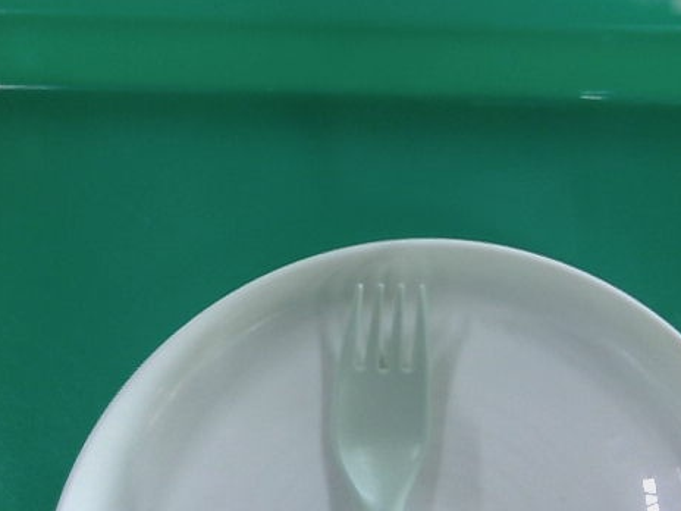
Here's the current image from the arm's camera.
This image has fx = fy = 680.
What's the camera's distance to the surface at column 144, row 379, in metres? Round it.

0.16 metres.

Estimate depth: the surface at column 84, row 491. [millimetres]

165 millimetres.

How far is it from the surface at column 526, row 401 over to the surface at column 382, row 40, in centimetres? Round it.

10 centimetres.

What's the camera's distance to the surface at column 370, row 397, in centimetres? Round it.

18 centimetres.

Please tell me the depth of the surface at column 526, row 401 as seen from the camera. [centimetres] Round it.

18 centimetres.

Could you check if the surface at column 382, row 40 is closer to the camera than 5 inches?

Nope.

